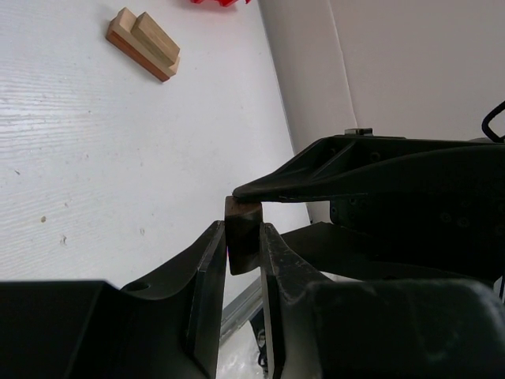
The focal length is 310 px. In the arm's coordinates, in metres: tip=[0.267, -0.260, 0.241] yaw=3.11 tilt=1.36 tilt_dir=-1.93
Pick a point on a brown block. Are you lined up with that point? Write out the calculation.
Brown block: at (146, 31)
Spot straight below the gripper: (242, 227)
Error right in the image: about 0.048 m (measured parallel to the ground, though from here the point appears left of the landing spot)
Error up in the image: about 0.260 m
Image right, in the arm's axes = (cos(yaw), sin(yaw)) = (cos(3.11), sin(3.11)) = (-1.000, 0.032)
Image up, in the arm's axes = (-sin(yaw), cos(yaw)) = (-0.032, -1.000)
Move = error right * image right + error up * image up = 0.048 * (-1.000, 0.032) + 0.260 * (-0.032, -1.000) = (-0.056, -0.258) m
New position = tip + move = (0.267, -0.260) + (-0.056, -0.258) = (0.211, -0.518) m
Length of the move = sqrt((-0.056)^2 + (-0.258)^2) = 0.264 m
Lined up (within 0.02 m)? 0.264 >= 0.02, so no
